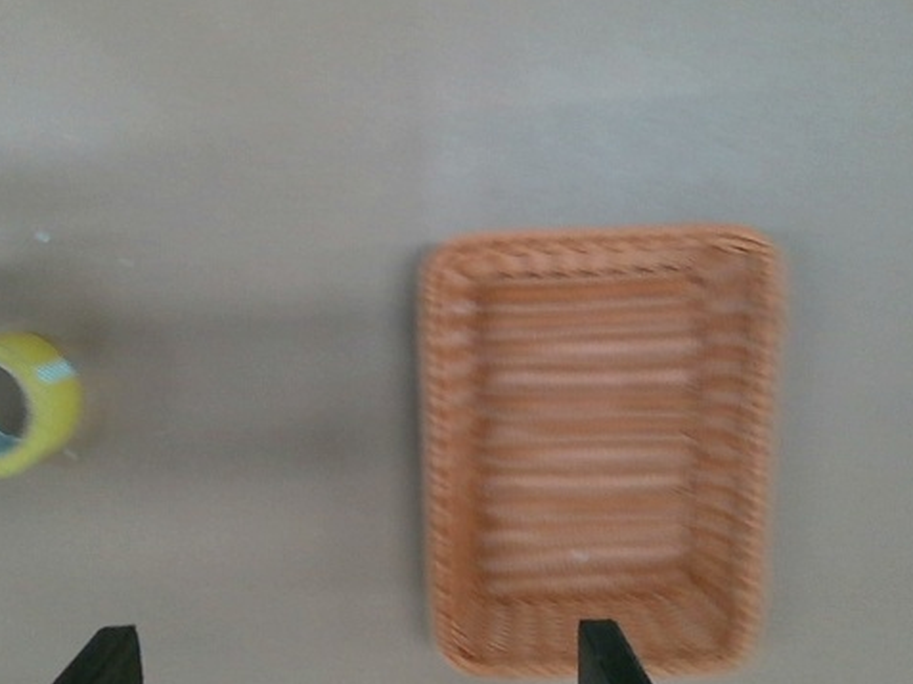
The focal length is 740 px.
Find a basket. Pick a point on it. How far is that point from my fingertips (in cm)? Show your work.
Where the fingertips would meet: pixel (361, 635), depth: about 16.4 cm
Basket: pixel (600, 363), depth: about 57.4 cm
Forward = object depth - fingertip depth = 57.4 - 16.4 = 41.0 cm
Right of the fingertips: about 15.8 cm
Down from the fingertips: about -6.1 cm
Distance = sqrt(forward^2 + right^2 + down^2) = sqrt(41.0^2 + 15.8^2 + (-6.1)^2) = 44.4 cm
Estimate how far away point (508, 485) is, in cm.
59.9
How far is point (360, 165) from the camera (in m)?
0.563
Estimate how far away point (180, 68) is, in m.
0.559
